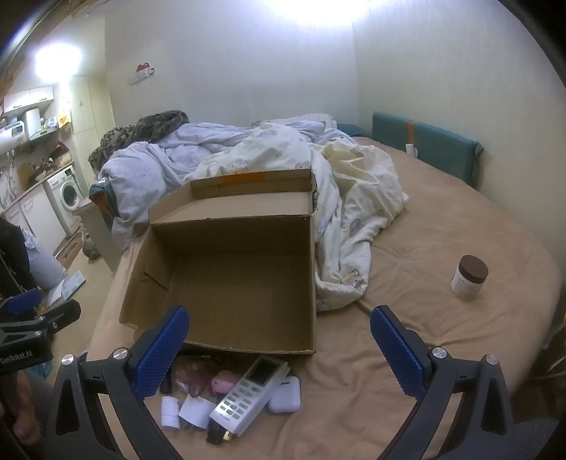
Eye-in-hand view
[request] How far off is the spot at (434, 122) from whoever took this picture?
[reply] about 86.2 centimetres
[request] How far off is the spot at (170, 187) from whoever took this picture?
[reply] about 66.4 centimetres
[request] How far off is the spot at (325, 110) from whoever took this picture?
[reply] about 155.1 centimetres
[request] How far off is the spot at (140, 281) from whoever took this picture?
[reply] about 30.1 centimetres
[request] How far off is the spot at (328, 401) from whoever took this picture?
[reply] about 22.5 centimetres
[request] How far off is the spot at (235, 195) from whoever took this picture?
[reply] about 47.2 centimetres
